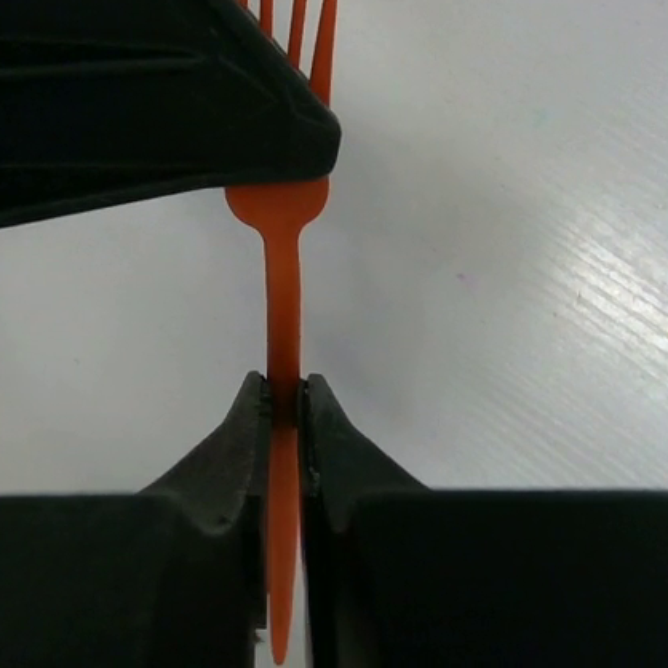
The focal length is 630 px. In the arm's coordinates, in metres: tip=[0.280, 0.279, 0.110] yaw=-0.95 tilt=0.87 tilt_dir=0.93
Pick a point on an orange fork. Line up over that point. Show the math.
Orange fork: at (277, 211)
Where the gripper would land: (378, 336)
Error right in the picture ≈ 0.006 m (measured in the arm's xy plane; from this camera angle, the point appears left of the landing spot)
Error up in the picture ≈ 0.039 m
Picture right, in the arm's axes = (cos(yaw), sin(yaw)) = (cos(-0.95), sin(-0.95)) = (0.582, -0.813)
Picture up, in the arm's axes = (-sin(yaw), cos(yaw)) = (0.813, 0.582)
Move = error right × picture right + error up × picture up = 0.006 × (0.582, -0.813) + 0.039 × (0.813, 0.582) = (0.035, 0.018) m
Target = tip + move = (0.280, 0.279) + (0.035, 0.018) = (0.315, 0.297) m
Distance to move = √(0.035² + 0.018²) = 0.039 m
Lined up already (within 0.02 m)? 0.039 ≥ 0.02, so no
